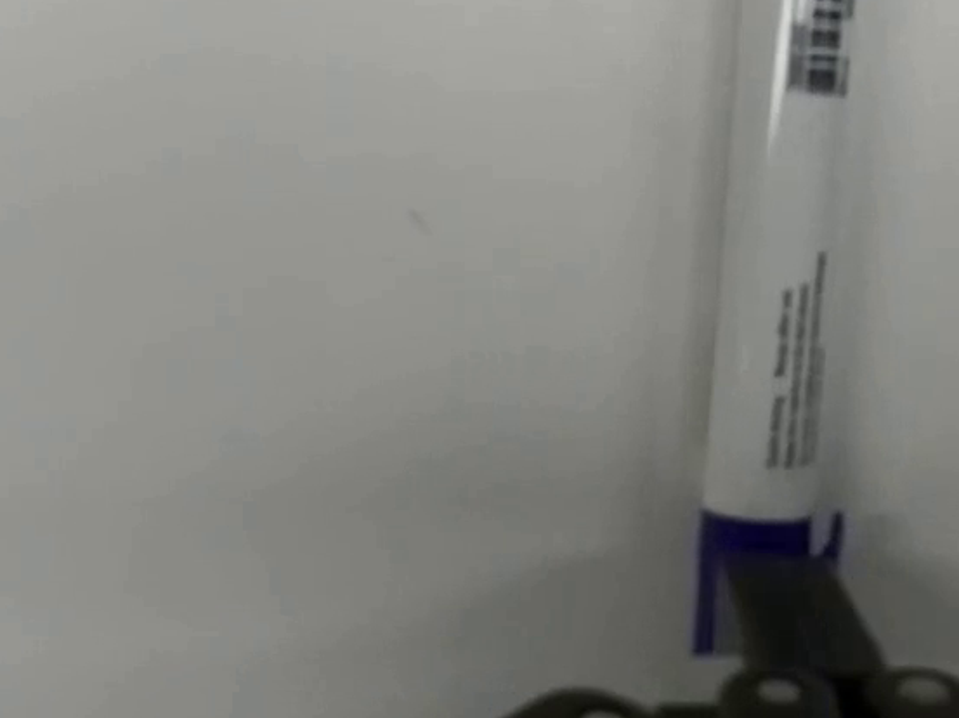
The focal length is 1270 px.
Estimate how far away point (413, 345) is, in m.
0.184
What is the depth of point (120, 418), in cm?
18.8
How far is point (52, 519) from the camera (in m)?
0.191
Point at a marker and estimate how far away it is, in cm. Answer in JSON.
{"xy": [779, 295], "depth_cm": 17.4}
